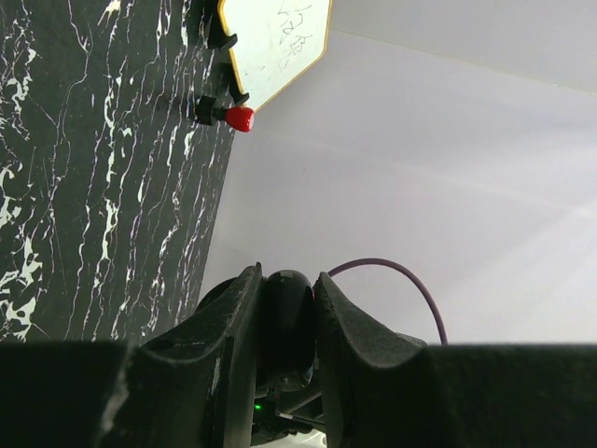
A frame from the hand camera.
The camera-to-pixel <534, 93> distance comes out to 30 inches.
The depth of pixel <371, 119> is 30 inches.
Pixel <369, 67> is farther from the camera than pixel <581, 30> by 7 inches.
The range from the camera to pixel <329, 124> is 31 inches.
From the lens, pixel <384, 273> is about 30 inches away.
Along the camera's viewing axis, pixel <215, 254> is 31 inches out.
